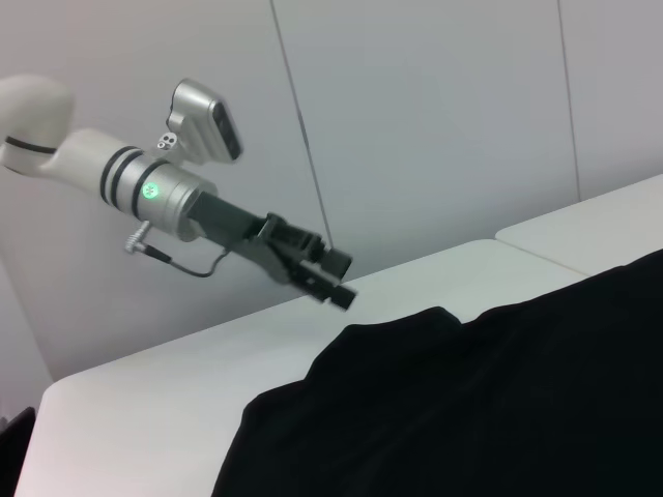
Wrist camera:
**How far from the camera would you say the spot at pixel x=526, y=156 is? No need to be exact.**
93cm

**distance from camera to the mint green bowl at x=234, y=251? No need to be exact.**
I can't tell, because I don't see any mint green bowl.

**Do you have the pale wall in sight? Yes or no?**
yes

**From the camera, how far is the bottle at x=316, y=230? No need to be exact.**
There isn't a bottle in this view.

